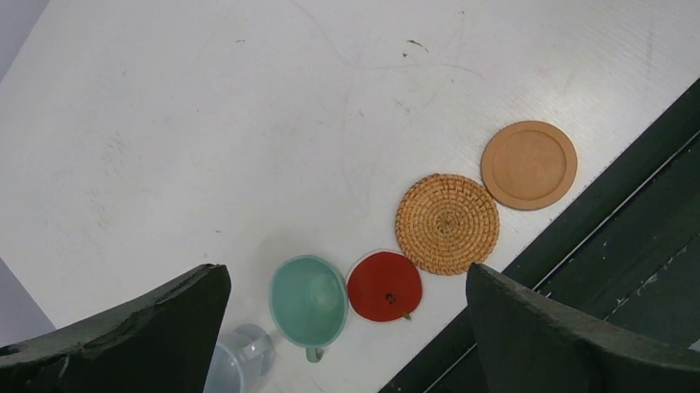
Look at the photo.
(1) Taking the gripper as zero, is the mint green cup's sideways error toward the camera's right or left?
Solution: left
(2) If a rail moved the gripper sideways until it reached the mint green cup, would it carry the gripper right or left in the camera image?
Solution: left
